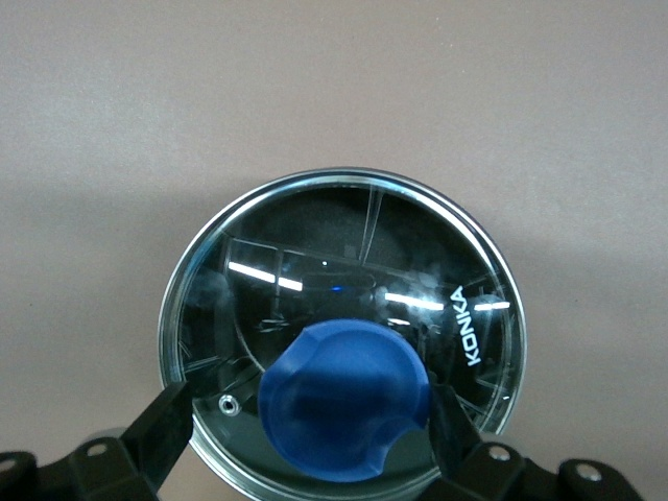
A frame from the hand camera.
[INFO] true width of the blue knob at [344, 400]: 5.9cm
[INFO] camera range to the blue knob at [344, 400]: 14.1cm
